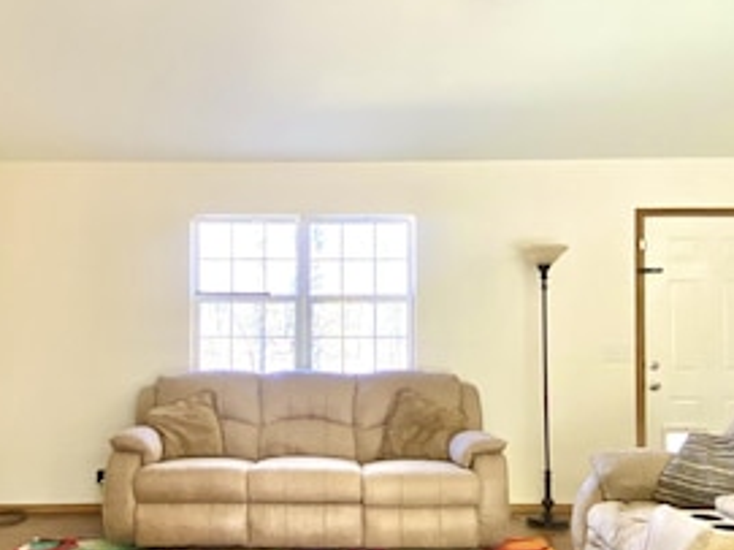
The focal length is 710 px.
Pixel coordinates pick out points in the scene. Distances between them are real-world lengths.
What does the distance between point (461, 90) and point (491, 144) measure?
2.35 feet

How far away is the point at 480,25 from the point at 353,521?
259 cm

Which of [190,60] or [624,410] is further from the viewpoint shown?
[624,410]

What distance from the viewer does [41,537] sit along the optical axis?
12.6 ft

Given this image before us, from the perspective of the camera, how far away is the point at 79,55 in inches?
142

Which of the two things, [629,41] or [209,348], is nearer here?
[629,41]

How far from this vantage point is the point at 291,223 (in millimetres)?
4876

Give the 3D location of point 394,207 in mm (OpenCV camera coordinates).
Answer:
(158, -438, 4898)

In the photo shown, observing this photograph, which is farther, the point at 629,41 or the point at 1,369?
the point at 1,369

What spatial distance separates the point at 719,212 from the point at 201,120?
345cm

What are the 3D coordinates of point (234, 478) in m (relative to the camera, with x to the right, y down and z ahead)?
(-0.72, 1.10, 3.69)

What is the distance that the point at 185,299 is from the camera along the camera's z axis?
15.5 feet

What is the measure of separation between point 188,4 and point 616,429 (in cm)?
368

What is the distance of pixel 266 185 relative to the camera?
4838 mm

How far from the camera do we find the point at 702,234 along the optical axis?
16.3ft

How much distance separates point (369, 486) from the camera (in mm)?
3744

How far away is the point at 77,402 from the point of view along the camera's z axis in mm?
4588

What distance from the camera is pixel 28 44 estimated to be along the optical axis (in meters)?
3.52

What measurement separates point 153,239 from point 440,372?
2113mm

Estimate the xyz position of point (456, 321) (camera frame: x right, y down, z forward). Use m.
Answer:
(0.58, 0.33, 4.84)

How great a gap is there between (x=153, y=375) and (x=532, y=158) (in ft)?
9.64
